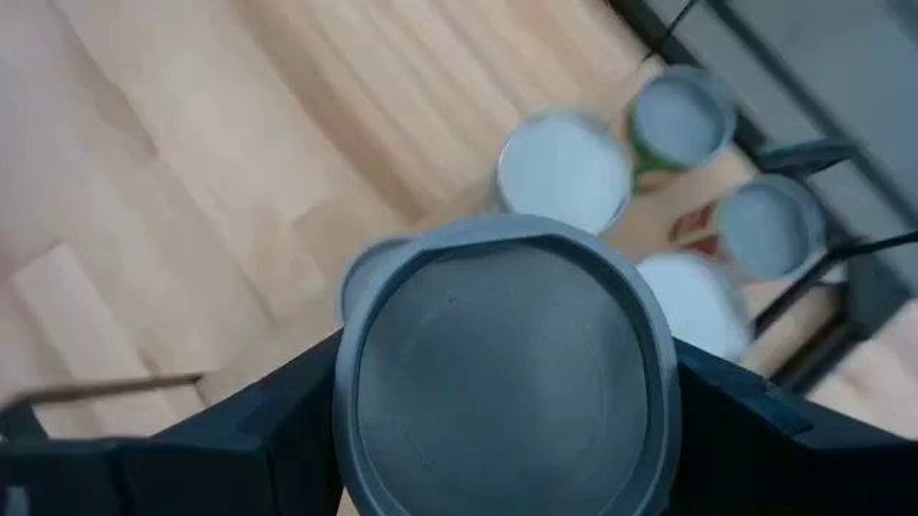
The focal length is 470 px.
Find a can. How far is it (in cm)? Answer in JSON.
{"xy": [756, 230], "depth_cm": 28.3}
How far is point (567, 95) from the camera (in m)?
0.398
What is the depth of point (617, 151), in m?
0.237
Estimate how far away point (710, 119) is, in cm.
29.2
